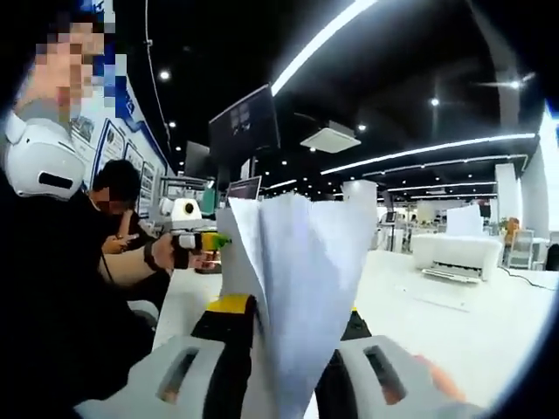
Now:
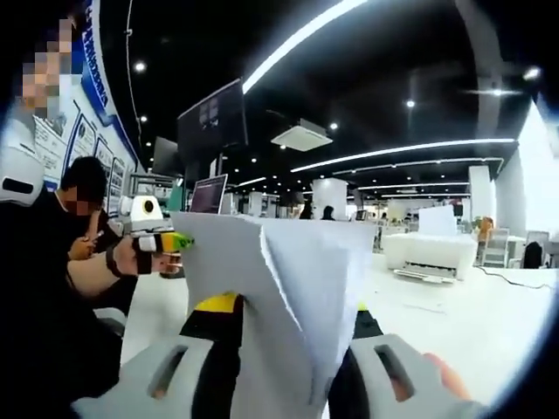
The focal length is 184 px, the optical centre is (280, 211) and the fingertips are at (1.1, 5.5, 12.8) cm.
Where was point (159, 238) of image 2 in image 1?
[199, 237]
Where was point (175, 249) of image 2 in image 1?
[214, 247]
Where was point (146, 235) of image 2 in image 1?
[186, 233]
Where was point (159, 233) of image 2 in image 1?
[199, 232]
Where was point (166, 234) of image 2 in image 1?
[206, 233]
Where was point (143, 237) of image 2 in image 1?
[183, 236]
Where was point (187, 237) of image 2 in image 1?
[225, 237]
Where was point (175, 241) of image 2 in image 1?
[213, 240]
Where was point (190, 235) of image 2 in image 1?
[228, 234]
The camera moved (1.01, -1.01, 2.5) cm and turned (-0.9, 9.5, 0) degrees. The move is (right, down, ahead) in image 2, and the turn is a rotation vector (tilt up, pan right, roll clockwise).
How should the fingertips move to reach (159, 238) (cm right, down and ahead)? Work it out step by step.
Same point in image 1: (199, 237)
Lens distortion: too large to triangulate
Depth ≈ 23.1 cm
Right of the camera ≈ -18.1 cm
Down from the camera ≈ 4.0 cm
From the fingertips = (right, down, depth) - fingertips = (-18.1, 4.0, 23.1) - (1.1, 5.5, 12.8) = (-19.2, -1.5, 10.3) cm
Between the fingers? no
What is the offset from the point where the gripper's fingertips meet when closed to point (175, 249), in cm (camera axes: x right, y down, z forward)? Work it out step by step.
Same point in image 1: (214, 247)
Lens distortion: too large to triangulate
Depth ≈ 22.5 cm
Right of the camera ≈ -14.6 cm
Down from the camera ≈ 5.3 cm
From the fingertips = (right, down, depth) - fingertips = (-14.6, 5.3, 22.5) - (1.1, 5.5, 12.8) = (-15.7, -0.2, 9.7) cm
Between the fingers? no
